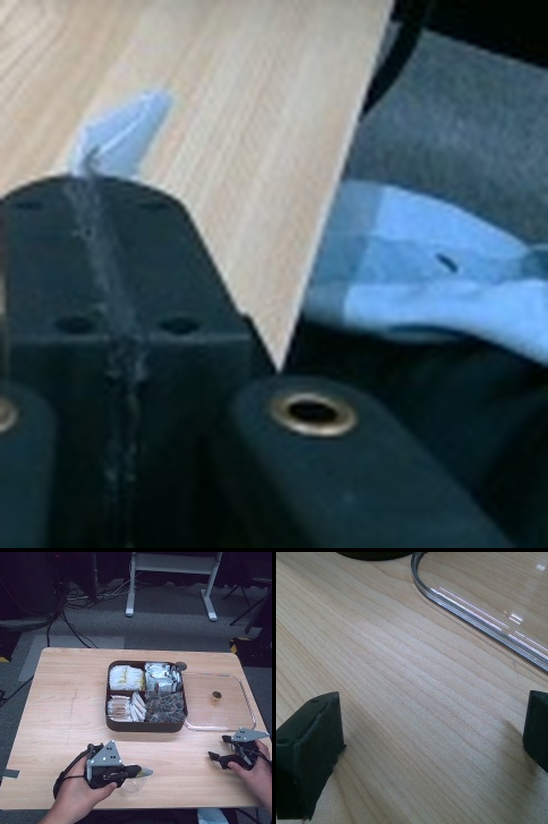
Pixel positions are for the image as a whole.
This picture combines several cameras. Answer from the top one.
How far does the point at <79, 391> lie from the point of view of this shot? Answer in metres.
0.088 metres
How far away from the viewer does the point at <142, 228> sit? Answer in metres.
0.122 metres
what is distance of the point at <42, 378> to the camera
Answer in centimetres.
8.7 centimetres
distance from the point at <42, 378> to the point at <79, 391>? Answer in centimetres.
0.4 centimetres
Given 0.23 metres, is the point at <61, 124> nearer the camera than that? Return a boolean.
false
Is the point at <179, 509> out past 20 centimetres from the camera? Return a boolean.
false
